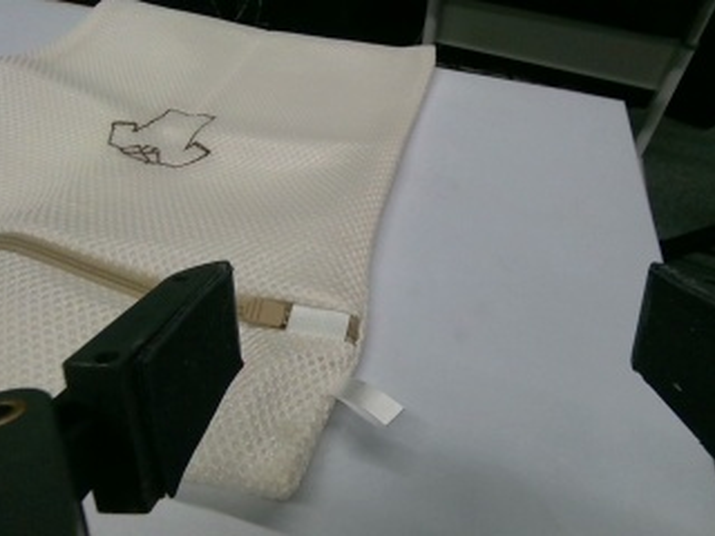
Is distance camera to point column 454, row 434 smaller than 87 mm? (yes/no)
no
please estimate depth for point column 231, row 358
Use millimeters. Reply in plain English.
99 mm or so.
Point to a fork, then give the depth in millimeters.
I can't tell, because I don't see any fork.
